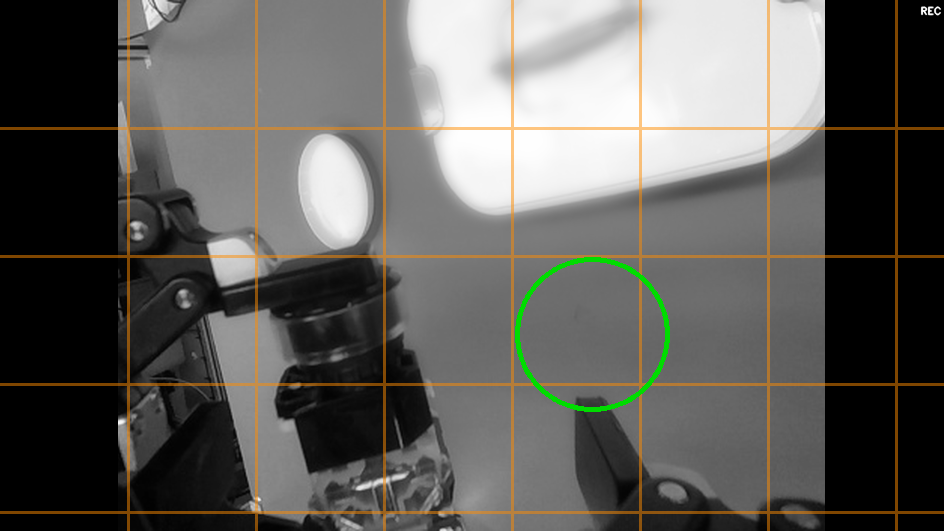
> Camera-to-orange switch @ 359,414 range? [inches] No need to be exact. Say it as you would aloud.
five inches
